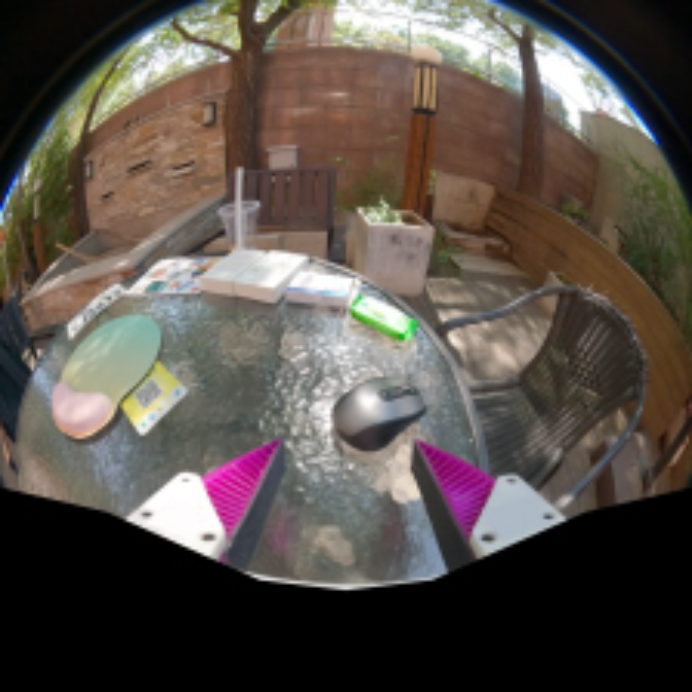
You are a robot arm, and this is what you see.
is the surface at column 359, row 319 nearer to camera compared to the surface at column 551, row 347
Yes or no?
Yes
Between the surface at column 498, row 254 and the surface at column 551, row 347, how far is it?
About 2.59 metres.
Could you tell me how far apart the surface at column 415, row 193 and the surface at column 359, row 319 really are?
I get 1.94 metres.
Which is closer: the surface at column 468, row 174, the surface at column 415, row 193?
That's the surface at column 415, row 193.
What's the distance from my viewpoint to the surface at column 449, row 223?
The depth is 3.03 metres.
how far is it the surface at column 449, row 223 to the surface at column 325, row 134
roughly 1.89 metres
How far away from the viewer does the surface at column 325, row 134 sit?
The surface at column 325, row 134 sits about 2.40 metres away.
If I'm looking through this camera, how far away is the surface at column 498, row 254?
It's 2.70 metres away.
